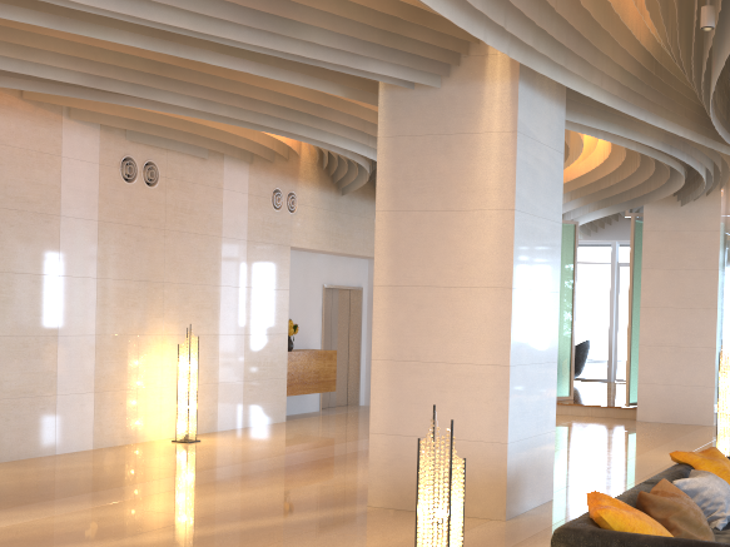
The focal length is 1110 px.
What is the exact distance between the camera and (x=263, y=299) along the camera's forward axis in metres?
15.9

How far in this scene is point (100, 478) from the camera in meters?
10.6

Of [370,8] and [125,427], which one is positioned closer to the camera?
[370,8]

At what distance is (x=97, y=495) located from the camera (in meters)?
9.69

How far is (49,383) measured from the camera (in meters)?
12.2

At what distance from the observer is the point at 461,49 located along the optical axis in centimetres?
902

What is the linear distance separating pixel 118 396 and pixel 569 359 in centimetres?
911

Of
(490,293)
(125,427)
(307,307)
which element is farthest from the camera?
(307,307)

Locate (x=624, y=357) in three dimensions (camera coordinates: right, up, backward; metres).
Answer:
(6.09, -1.96, -25.68)

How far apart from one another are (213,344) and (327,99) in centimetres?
457

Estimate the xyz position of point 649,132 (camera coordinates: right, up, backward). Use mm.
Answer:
(2976, 1482, -11554)

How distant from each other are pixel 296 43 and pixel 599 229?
18351 mm

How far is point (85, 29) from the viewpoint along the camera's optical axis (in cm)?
796

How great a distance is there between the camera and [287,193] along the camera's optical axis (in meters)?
16.5

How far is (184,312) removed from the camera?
1433 centimetres

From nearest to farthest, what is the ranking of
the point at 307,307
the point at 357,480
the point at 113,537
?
the point at 113,537 → the point at 357,480 → the point at 307,307

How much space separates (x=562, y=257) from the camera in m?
19.5

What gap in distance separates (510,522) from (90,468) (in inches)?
184

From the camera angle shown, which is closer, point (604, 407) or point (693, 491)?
point (693, 491)

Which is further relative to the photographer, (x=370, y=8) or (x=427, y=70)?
(x=427, y=70)

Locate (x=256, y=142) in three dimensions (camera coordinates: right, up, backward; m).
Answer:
(-1.45, 1.76, -15.25)

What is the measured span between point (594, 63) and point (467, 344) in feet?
8.10

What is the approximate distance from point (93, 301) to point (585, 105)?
5959mm
